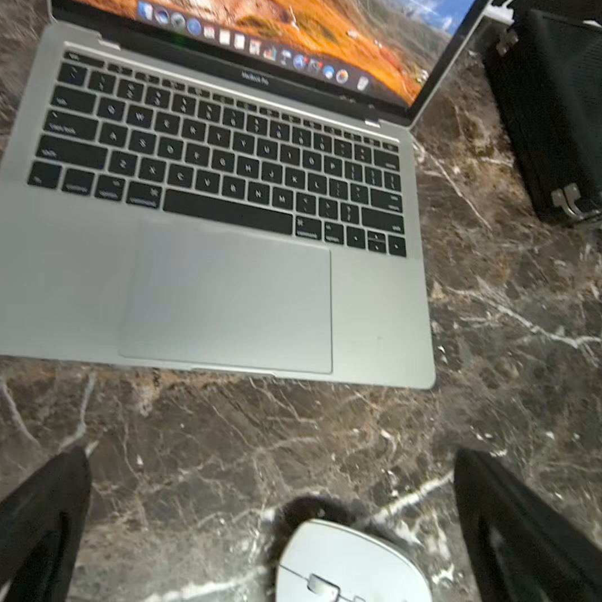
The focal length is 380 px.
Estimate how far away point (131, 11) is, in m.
0.28
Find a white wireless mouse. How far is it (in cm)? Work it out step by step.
Pixel: (337, 565)
Opposite edges: (280, 560), (410, 560)
Span in pixels = 410 - 280 = 130 px
Physical span ~ 7.6 cm
Distance from the camera = focal length * physical span / span in pixels = 380 * 7.6 / 130 = 22.2 cm
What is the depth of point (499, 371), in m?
0.31
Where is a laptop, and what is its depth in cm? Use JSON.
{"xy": [202, 231], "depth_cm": 25.7}
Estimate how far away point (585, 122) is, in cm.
35.0
